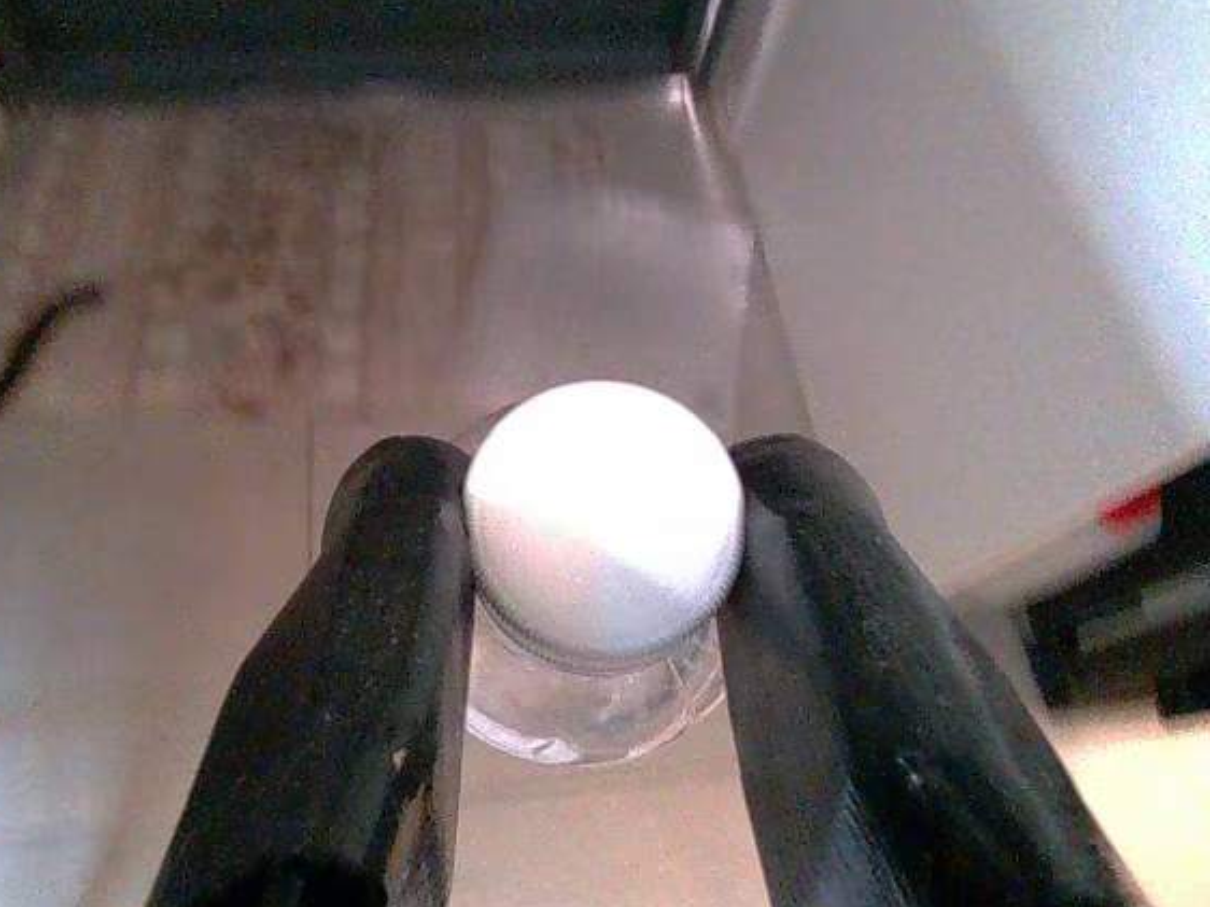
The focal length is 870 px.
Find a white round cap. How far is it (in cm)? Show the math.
Pixel: (603, 541)
Opposite edges: (603, 382), (603, 660)
Span in pixels = 660 − 382 = 278 px
True span ≈ 2.7 cm
Depth = focal length × true span ÷ span in pixels = 870 × 2.7 ÷ 278 = 8.4 cm
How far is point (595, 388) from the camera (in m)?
0.089
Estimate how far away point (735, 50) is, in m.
0.965
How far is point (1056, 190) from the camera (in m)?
0.517
